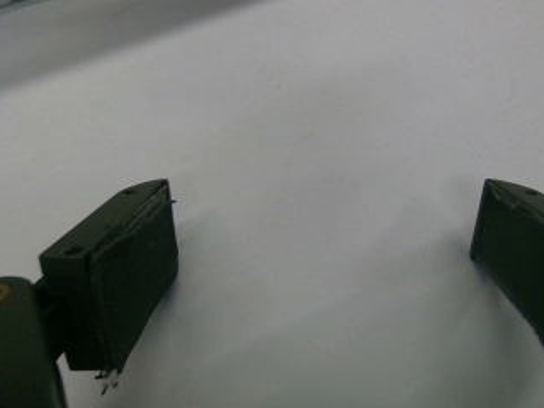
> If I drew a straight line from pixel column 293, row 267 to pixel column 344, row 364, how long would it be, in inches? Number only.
1.2
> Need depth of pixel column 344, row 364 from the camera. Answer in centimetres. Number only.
9.5
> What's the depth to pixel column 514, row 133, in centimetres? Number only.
12.1
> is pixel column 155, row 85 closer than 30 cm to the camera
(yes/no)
Yes.
